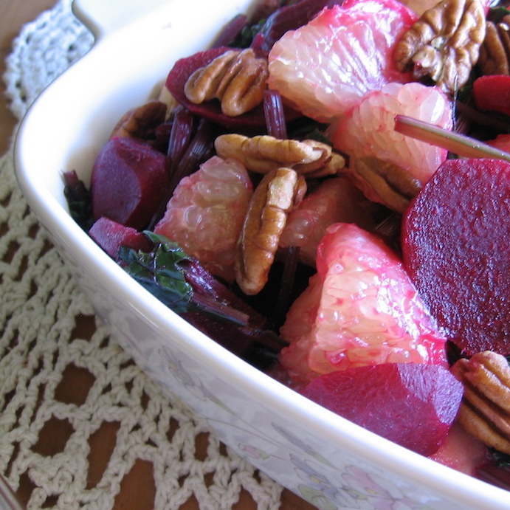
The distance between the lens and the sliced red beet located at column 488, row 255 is 9.2in.
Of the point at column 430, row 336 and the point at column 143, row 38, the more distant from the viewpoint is the point at column 143, row 38.
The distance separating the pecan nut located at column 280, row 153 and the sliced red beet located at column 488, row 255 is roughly 2.2in.
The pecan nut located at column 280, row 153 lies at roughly 9.6in from the camera.
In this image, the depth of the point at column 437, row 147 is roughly 9.6in.
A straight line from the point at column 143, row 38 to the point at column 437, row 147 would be 3.9in long.
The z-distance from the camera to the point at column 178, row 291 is 9.1in.
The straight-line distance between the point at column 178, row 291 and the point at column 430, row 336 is 2.3in.
